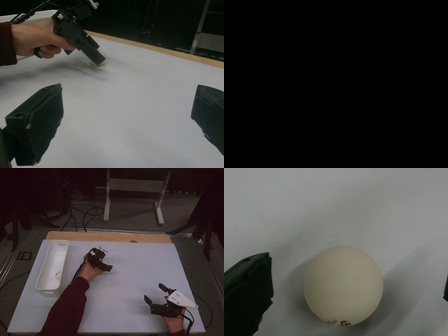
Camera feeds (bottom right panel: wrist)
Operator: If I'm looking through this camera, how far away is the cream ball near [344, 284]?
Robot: 84 mm
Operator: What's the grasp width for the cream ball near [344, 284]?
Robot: 37 mm
